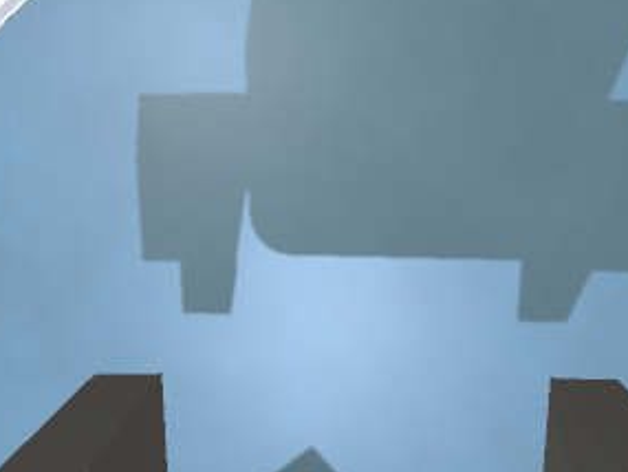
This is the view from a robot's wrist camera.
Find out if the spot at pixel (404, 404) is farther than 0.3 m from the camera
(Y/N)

N

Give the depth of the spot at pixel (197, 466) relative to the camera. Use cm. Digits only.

16.6

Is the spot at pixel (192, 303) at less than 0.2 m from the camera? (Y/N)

Y

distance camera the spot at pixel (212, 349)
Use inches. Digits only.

6.2

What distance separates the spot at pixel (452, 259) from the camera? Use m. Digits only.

0.147

